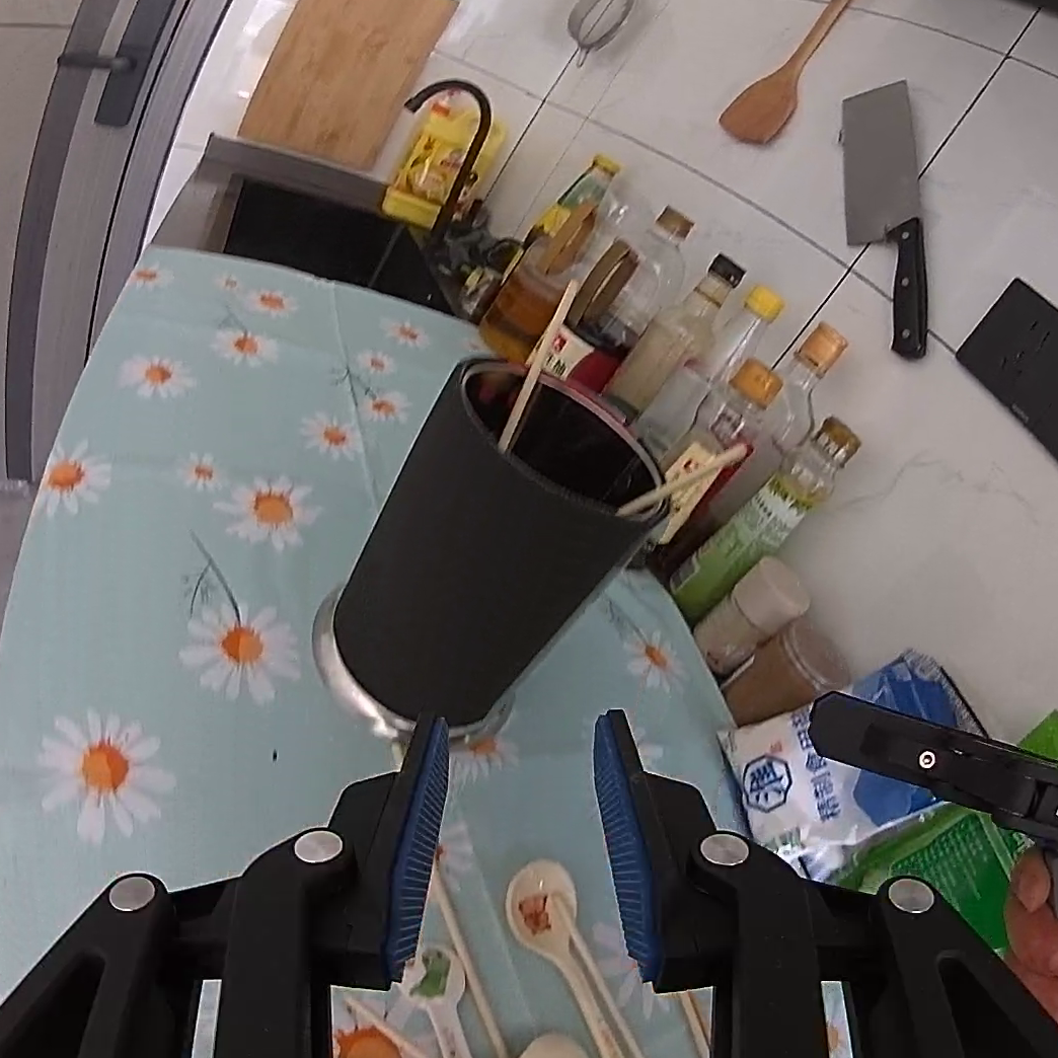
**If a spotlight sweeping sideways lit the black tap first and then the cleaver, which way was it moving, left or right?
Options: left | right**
right

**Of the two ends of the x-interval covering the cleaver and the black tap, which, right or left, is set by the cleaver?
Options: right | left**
right

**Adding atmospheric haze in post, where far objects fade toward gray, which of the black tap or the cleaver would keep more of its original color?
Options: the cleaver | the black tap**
the cleaver

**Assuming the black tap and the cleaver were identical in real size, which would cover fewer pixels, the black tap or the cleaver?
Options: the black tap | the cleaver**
the black tap

